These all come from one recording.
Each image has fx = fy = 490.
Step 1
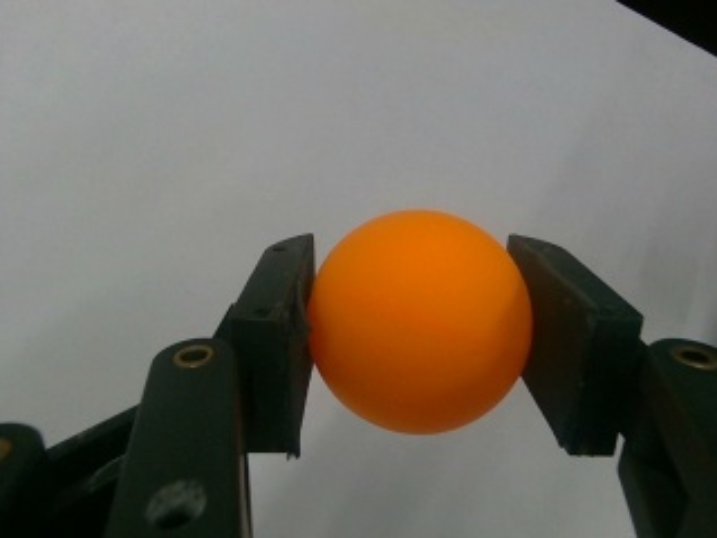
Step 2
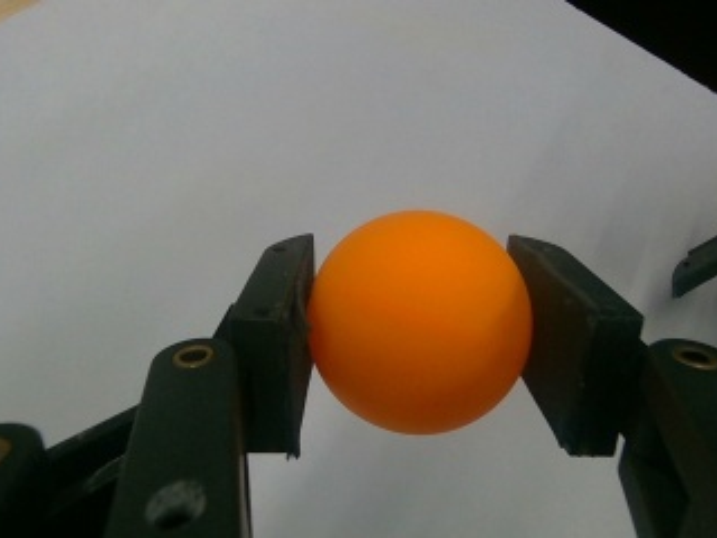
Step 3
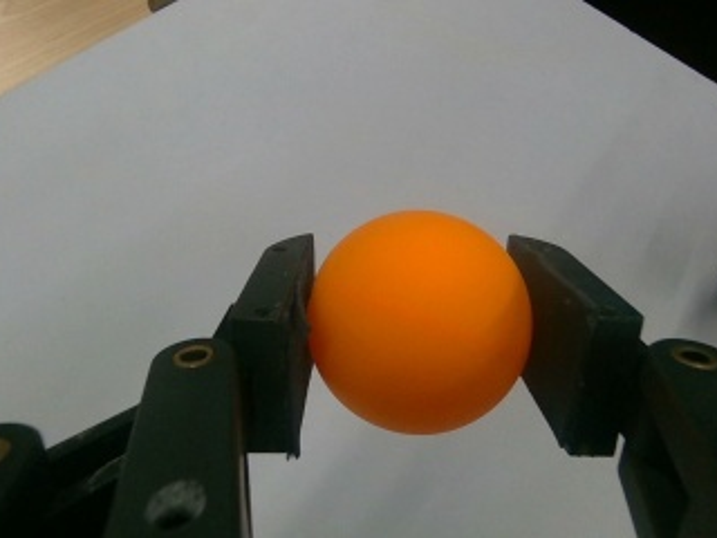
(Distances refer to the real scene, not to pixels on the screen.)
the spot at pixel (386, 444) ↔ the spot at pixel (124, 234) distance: 16.4 cm
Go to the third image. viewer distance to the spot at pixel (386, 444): 22.3 cm
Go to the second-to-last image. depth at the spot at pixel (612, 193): 30.7 cm
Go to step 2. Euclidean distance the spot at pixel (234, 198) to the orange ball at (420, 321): 18.9 cm
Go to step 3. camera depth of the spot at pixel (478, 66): 35.0 cm
